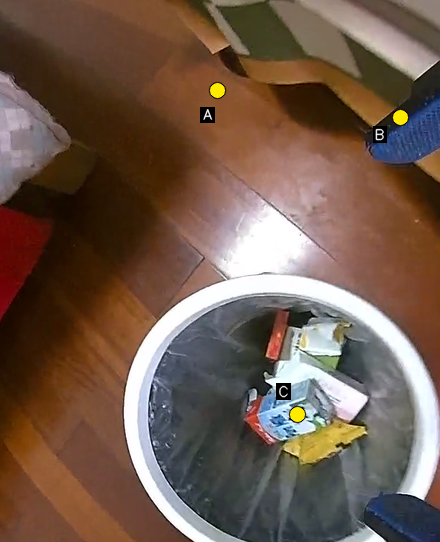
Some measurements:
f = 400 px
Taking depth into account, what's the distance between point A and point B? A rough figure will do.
~57 cm
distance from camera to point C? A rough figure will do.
~40 cm
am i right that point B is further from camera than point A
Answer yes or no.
No
